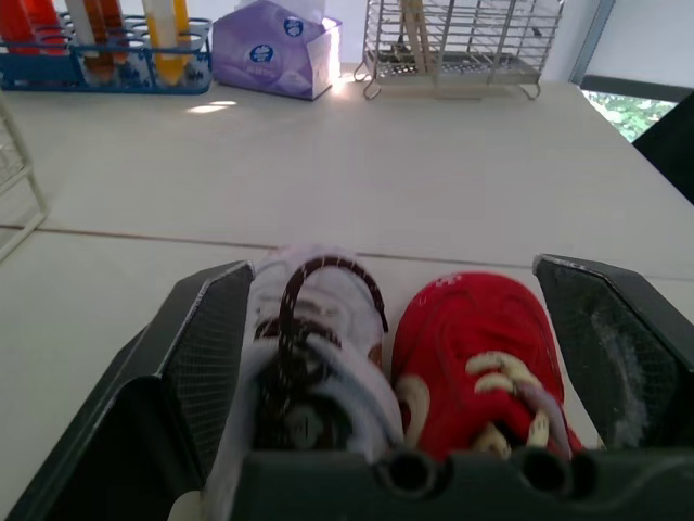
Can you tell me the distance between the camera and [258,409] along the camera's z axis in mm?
108

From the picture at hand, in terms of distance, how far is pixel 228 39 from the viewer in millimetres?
422

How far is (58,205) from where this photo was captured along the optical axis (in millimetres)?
278

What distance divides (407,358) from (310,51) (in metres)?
0.385

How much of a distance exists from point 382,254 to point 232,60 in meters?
0.303

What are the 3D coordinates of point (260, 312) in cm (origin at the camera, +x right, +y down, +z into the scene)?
(-2.6, 1.5, 12.7)

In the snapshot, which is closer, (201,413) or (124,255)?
(201,413)

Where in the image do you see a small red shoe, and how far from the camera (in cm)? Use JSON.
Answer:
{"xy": [476, 347], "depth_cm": 15.7}

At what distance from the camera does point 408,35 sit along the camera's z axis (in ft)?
1.467

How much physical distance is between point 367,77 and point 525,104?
199 millimetres

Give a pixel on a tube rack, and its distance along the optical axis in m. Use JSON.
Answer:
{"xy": [103, 50], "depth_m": 0.416}

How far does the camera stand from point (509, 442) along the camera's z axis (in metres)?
0.122

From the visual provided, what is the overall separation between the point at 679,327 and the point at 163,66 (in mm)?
490

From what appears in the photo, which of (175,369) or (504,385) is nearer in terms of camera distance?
(175,369)

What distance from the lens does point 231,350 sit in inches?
3.43

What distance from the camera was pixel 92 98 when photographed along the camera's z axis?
1.408 ft

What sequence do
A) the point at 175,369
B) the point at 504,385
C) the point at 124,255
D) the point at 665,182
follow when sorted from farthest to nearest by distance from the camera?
the point at 665,182
the point at 124,255
the point at 504,385
the point at 175,369

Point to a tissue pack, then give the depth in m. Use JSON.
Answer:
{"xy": [277, 50], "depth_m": 0.429}

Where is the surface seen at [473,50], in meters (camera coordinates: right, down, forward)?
(0.142, -0.237, 0.471)

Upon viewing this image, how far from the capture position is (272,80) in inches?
17.72
